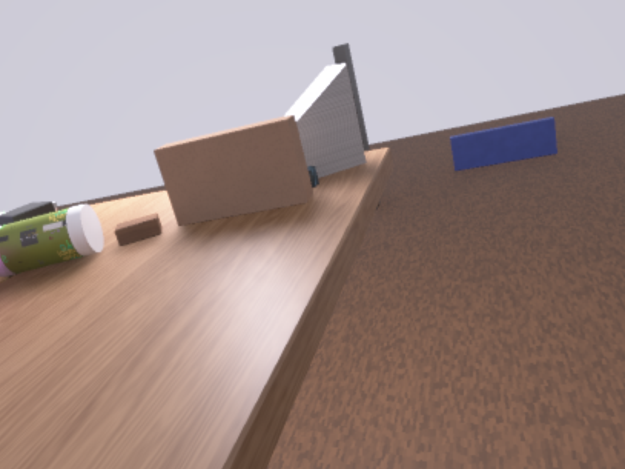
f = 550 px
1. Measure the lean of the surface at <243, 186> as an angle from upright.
0 degrees
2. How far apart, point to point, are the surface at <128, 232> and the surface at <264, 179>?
154 millimetres
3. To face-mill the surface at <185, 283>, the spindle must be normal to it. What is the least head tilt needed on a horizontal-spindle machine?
90 degrees
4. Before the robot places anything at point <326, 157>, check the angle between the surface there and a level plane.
90 degrees
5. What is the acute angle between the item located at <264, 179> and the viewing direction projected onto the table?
74 degrees
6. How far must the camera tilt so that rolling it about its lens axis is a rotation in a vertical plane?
18 degrees
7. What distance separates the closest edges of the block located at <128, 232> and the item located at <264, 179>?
18 millimetres
